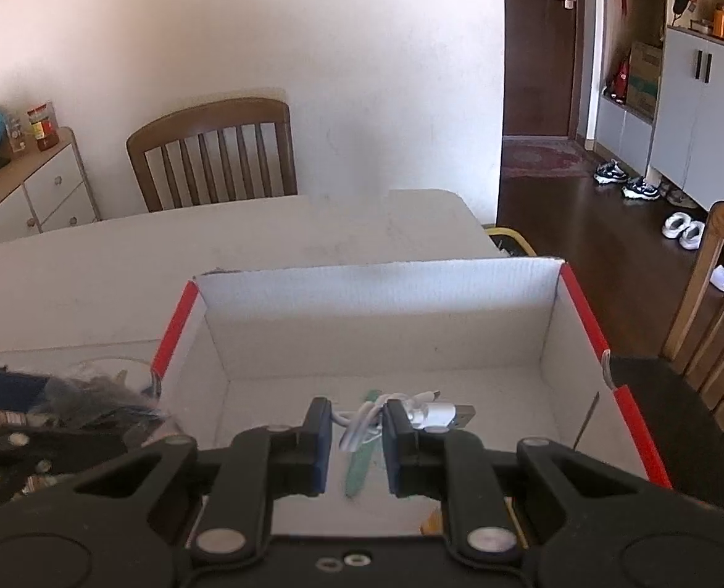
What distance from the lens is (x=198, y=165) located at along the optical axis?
1.22 meters

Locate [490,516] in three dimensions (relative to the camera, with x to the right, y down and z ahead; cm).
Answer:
(1.9, 3.3, 6.2)

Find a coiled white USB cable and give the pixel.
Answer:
(436, 414)

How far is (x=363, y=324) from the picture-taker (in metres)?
0.35

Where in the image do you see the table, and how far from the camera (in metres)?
(214,255), 0.565 metres

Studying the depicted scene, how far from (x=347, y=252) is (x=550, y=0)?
2.82 m

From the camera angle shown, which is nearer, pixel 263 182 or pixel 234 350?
pixel 234 350

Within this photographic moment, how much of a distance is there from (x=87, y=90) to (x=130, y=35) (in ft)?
0.72

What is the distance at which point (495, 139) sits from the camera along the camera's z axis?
1291mm

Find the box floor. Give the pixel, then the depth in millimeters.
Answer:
[286,402], 369 millimeters

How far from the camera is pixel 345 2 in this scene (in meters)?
1.03

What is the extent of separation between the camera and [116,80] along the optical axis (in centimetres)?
109.2

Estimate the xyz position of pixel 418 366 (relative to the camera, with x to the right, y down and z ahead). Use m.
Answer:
(0.047, 0.061, 0.380)

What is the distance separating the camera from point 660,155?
2.03 m

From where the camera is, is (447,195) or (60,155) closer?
(447,195)

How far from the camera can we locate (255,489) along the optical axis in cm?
7.0

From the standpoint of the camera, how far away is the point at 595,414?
0.25 metres

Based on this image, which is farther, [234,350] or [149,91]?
[149,91]

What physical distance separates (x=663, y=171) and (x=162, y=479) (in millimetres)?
2674

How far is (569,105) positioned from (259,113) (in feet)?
8.21
